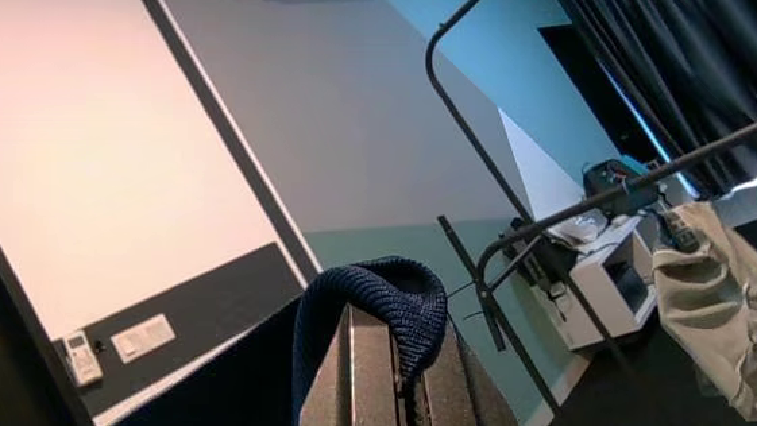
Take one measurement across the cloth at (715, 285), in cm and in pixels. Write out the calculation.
True span ≈ 26.4 cm
Opposite edges: (715, 210), (715, 383)
Span in pixels = 383 - 210 = 173 px
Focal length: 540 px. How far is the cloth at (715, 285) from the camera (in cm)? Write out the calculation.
Distance = focal length * true span / span in pixels = 540 * 26.4 / 173 = 82.4 cm
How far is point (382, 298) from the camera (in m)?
0.086
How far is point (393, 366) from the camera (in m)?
0.081
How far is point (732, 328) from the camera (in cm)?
82.3
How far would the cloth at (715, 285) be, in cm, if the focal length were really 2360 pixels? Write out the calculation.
Distance = focal length * true span / span in pixels = 2360 * 26.4 / 173 = 360.1 cm
